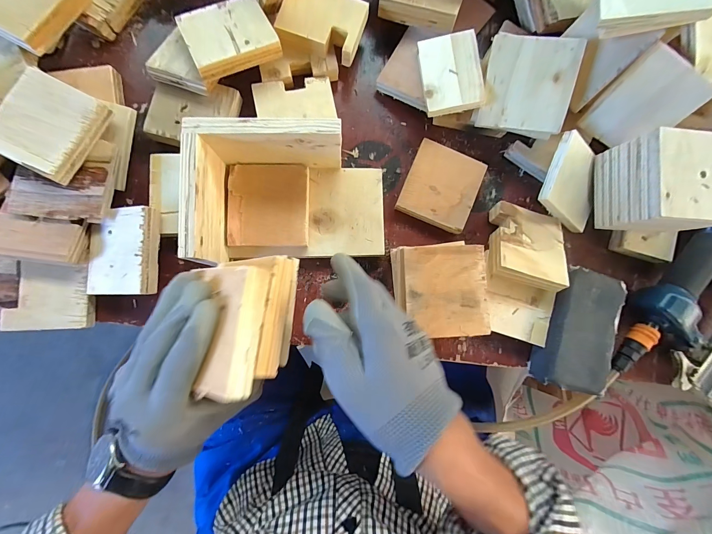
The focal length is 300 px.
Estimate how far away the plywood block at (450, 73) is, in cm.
34.6
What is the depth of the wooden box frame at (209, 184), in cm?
30.8
